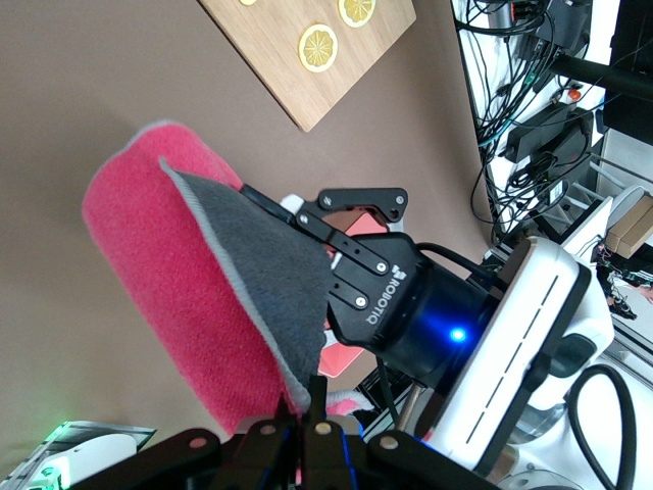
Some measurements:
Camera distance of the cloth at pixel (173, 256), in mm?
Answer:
172 mm
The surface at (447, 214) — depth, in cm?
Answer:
102.7 cm
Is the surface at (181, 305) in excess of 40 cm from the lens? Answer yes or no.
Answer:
no
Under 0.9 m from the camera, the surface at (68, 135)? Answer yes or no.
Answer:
yes
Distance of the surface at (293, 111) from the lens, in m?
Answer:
0.577 m
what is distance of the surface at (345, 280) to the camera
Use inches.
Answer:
8.4 in
